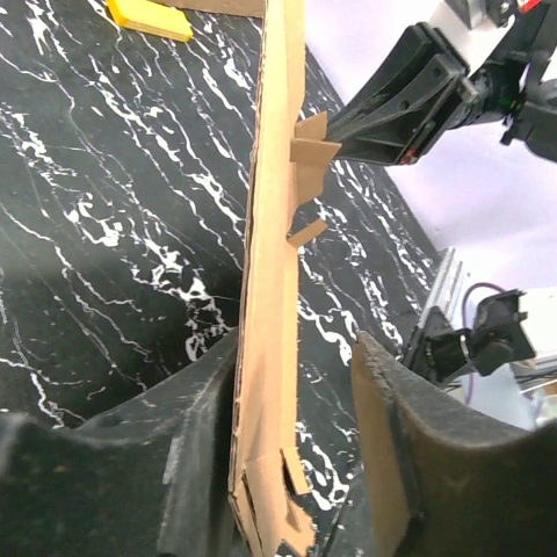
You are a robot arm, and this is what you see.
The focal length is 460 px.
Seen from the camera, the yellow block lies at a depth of 450 millimeters.
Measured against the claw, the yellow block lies left.
